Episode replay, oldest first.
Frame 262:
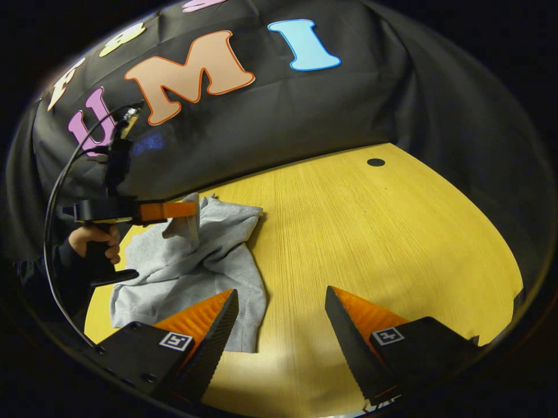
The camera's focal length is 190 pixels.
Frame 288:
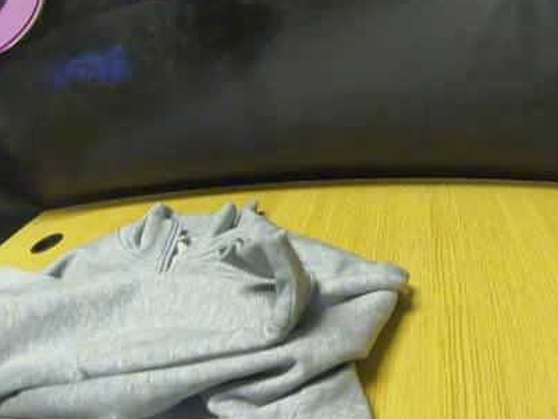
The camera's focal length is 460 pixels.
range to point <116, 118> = 62 cm.
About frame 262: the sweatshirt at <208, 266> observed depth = 32 cm.
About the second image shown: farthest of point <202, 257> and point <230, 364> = Point <202, 257>.
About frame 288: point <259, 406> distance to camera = 23 cm.
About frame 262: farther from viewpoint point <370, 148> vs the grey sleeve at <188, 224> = Point <370, 148>.
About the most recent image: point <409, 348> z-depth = 29 cm.
